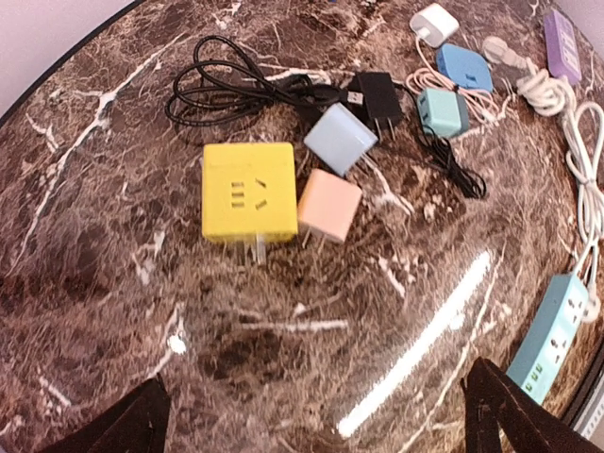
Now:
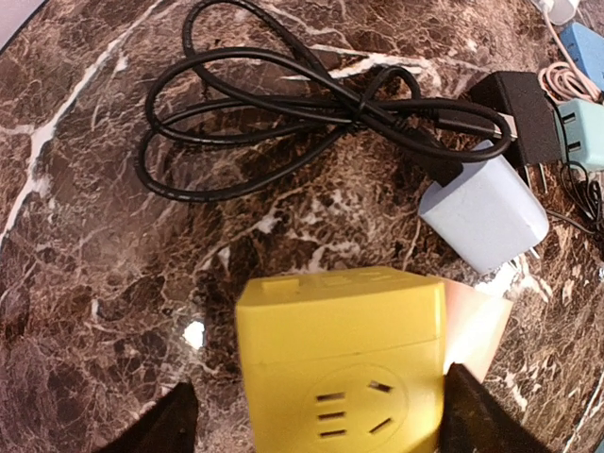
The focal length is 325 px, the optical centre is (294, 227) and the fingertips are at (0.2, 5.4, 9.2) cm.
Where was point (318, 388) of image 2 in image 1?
[232, 178]
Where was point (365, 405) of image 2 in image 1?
[253, 191]
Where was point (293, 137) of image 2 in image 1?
[243, 106]
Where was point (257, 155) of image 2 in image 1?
[224, 114]
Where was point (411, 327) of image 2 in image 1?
[274, 157]
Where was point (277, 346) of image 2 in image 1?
[218, 158]
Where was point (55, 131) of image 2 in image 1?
[116, 96]
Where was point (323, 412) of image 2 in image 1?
[233, 192]
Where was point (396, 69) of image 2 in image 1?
[301, 75]
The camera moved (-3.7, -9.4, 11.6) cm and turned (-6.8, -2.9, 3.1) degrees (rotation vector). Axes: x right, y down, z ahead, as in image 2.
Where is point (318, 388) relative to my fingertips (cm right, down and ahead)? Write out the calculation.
In image 1: (232, 178)
Lens distortion: large, but it has little effect on this depth
With the camera's turn undone = (232, 178) rotated by (6.8, 2.9, -3.1) degrees = (244, 141)
Shift in y = 141 - 388 = -247 px
Pixels from centre = 141 - 227 = -86 px
Depth = (focal length · move down - pixels from centre · move ahead) / shift = (325 · (-9.4) - (-86) · 11.6) / (-247) = (-3055 - (-997.6)) / (-247) = -2057.4 / (-247) = 8.3 cm
Right of the camera ≈ 0.7 cm
Down from the camera ≈ 4.5 cm
Offset = (right, down, depth) - fingertips = (0.7, 4.5, 8.3) - (0.2, 5.4, 9.2) = (0.5, -0.9, -0.9) cm
Between the fingers? maybe
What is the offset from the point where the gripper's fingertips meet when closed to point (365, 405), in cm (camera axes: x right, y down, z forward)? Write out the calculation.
In image 1: (253, 191)
Lens distortion: too large to triangulate
Depth ≈ 7.9 cm
Right of the camera ≈ 2.0 cm
Down from the camera ≈ 4.9 cm
Offset = (right, down, depth) - fingertips = (2.0, 4.9, 7.9) - (0.2, 5.4, 9.2) = (1.8, -0.5, -1.3) cm
Between the fingers? yes
